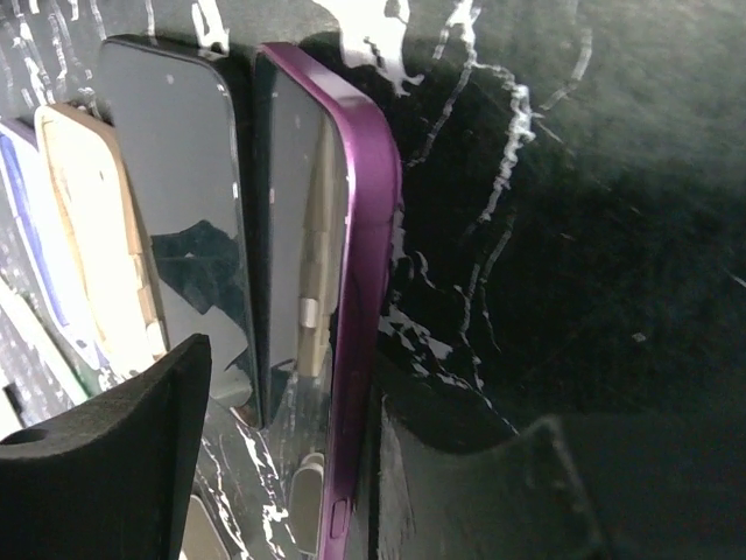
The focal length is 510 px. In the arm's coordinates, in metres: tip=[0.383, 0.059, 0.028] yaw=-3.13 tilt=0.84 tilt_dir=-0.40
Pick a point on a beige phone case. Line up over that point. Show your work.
Beige phone case: at (76, 139)
Where the gripper would land: (290, 335)
Gap right in the picture ≈ -0.136 m
Gap up in the picture ≈ 0.031 m
Picture right, in the arm's axes = (cos(yaw), sin(yaw)) = (cos(-3.13), sin(-3.13)) = (-1.000, -0.012)
Picture up, in the arm's axes = (-sin(yaw), cos(yaw)) = (0.012, -1.000)
Move = gap right · picture right + gap up · picture up = -0.136 · (-1.000, -0.012) + 0.031 · (0.012, -1.000) = (0.136, -0.029) m
New position = tip + move = (0.383, 0.059) + (0.136, -0.029) = (0.519, 0.030) m
Distance to move = √(0.136² + (-0.029)²) = 0.139 m
Lined up already (within 0.02 m)? 0.139 ≥ 0.02, so no
